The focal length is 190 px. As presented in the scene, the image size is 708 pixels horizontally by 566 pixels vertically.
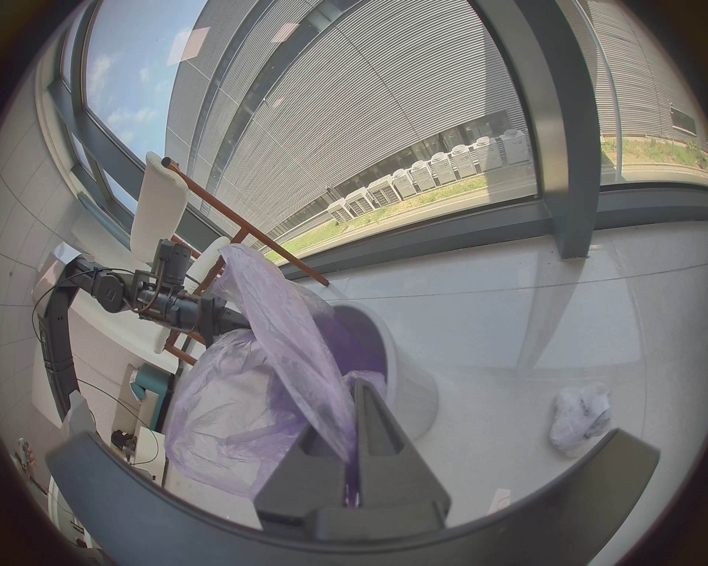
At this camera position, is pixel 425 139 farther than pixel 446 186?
No

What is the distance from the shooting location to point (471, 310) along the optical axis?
0.37 m

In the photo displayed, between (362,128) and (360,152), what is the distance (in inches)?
2.69

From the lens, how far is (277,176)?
1.987ft

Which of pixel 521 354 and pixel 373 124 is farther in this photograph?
pixel 373 124

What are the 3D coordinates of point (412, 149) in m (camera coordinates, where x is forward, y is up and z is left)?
(0.402, 0.332, -0.148)

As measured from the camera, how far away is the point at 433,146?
0.38 m

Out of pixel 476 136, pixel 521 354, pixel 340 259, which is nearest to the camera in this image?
pixel 521 354

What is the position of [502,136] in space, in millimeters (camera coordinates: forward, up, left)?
(288, 326, -334)

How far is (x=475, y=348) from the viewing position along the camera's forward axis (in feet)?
1.07

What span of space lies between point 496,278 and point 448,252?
0.513ft

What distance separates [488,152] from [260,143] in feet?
2.15

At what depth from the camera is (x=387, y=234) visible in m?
0.63

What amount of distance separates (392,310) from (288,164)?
0.57 m

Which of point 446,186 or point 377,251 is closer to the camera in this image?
point 446,186

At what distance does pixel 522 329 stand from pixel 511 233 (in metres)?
0.23

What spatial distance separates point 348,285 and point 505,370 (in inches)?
21.19

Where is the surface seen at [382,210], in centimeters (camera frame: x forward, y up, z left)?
(58.9, 23.3, -9.5)

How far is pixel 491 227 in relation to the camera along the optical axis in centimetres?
38.2

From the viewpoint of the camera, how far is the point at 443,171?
419 millimetres

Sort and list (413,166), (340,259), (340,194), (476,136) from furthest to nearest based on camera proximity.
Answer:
(340,259), (340,194), (413,166), (476,136)

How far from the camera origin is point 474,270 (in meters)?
0.41

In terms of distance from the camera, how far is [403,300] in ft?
1.67
